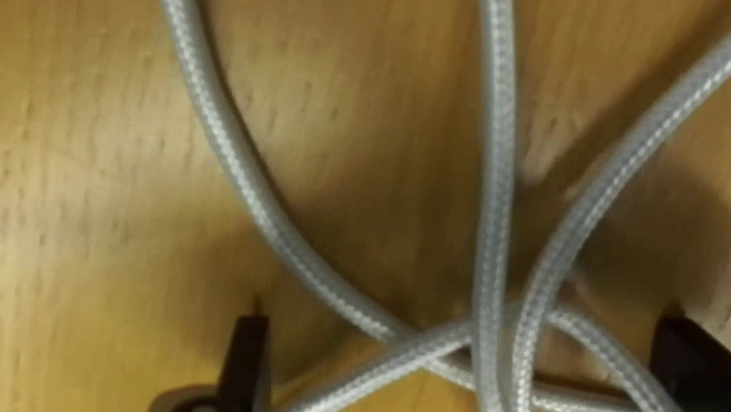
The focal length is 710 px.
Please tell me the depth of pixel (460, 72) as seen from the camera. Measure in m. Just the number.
0.143
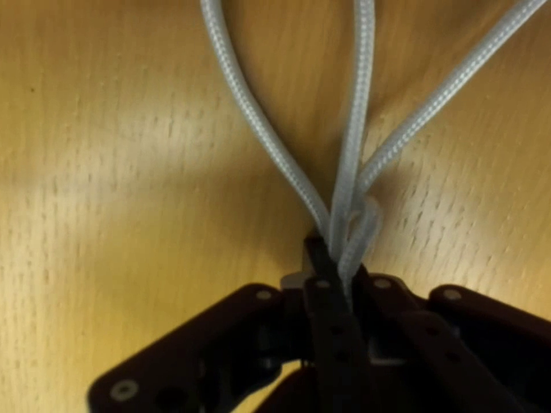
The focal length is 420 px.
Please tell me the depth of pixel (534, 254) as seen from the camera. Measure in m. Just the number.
0.175
